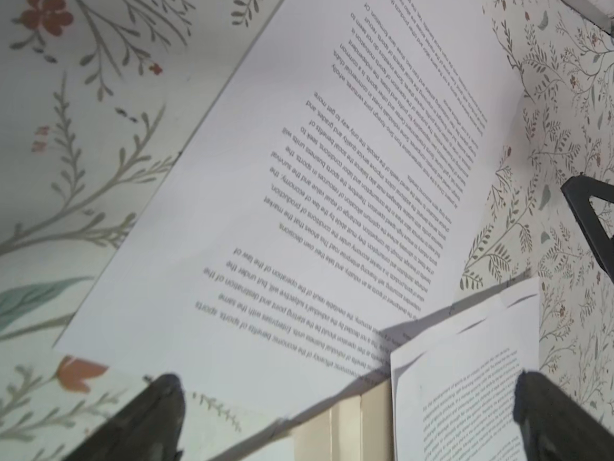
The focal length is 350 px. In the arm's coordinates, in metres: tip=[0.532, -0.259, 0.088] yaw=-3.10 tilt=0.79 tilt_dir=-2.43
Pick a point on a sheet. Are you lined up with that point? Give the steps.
Sheet: at (298, 241)
Where the gripper would land, going straight down: (235, 311)
Error right in the image ≈ 0.033 m
Error up in the image ≈ 0.028 m
Image right, in the arm's axes = (cos(yaw), sin(yaw)) = (cos(-3.10), sin(-3.10)) = (-0.999, -0.042)
Image up, in the arm's axes = (-sin(yaw), cos(yaw)) = (0.042, -0.999)
Move = error right × image right + error up × image up = 0.033 × (-0.999, -0.042) + 0.028 × (0.042, -0.999) = (-0.032, -0.029) m
New position = tip + move = (0.532, -0.259) + (-0.032, -0.029) = (0.500, -0.288) m
Distance to move = √((-0.032)² + (-0.029)²) = 0.043 m
Lined up (within 0.02 m)? 0.043 ≥ 0.02, so no
